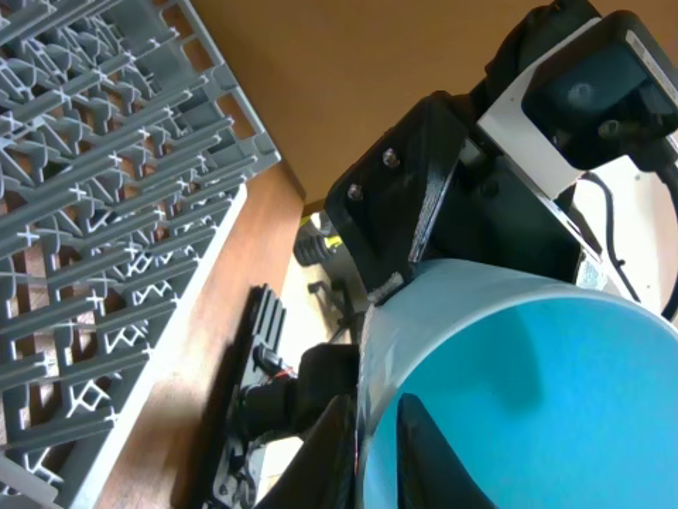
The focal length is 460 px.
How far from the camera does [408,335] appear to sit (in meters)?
0.093

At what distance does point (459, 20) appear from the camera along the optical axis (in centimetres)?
75.3

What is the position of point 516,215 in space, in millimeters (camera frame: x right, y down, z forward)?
(75, -16, 188)

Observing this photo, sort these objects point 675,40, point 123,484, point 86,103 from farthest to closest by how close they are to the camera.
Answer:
point 675,40 → point 86,103 → point 123,484

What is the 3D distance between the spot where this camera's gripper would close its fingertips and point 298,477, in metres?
0.035

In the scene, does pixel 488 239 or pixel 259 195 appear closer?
pixel 488 239

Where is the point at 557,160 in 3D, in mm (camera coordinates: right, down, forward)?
(91, -39, 184)

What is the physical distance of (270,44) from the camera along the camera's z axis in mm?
804

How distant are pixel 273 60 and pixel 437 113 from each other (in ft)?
2.402

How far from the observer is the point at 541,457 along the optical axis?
127 millimetres

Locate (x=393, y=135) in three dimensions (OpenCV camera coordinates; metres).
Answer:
(0.022, -0.047, 0.178)

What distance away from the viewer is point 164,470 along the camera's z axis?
0.432 metres

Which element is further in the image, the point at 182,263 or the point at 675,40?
the point at 675,40

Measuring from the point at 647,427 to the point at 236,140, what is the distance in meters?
0.592

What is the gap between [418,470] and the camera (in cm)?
6.3

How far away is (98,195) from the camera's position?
1.471ft

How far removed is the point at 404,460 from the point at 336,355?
0.409 metres

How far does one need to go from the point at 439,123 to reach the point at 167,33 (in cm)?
47.3

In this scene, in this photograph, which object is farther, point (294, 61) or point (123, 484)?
point (294, 61)

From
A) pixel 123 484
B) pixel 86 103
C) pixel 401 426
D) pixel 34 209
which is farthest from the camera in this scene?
pixel 86 103

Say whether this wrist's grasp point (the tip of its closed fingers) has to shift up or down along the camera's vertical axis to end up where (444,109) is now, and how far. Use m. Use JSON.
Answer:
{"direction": "up", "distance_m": 0.087}

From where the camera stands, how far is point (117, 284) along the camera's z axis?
43.3cm

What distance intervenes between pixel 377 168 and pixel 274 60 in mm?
715

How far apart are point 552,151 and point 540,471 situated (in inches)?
4.85

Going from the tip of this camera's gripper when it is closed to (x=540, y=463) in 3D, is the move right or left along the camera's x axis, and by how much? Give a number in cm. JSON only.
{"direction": "right", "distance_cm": 5.0}

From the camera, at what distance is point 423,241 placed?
140 millimetres

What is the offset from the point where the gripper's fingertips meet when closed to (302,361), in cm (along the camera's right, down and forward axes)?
(-4.5, 7.9, 39.8)
